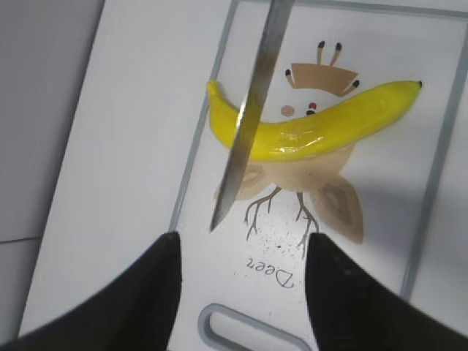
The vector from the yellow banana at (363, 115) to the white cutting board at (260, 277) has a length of 6.7 in.
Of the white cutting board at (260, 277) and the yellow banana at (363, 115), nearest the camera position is the yellow banana.
